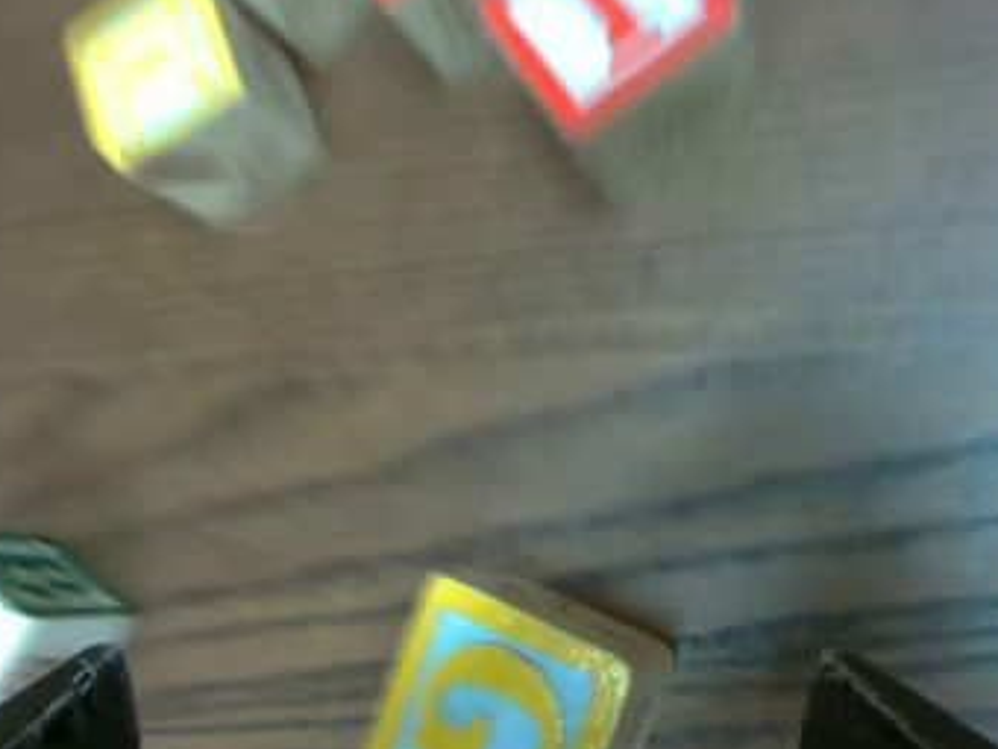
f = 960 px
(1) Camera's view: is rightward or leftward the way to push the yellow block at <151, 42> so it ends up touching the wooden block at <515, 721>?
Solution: rightward
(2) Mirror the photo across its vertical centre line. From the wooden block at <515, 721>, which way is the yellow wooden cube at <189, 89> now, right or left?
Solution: right
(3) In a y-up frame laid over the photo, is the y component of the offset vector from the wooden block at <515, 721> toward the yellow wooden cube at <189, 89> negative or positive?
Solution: positive
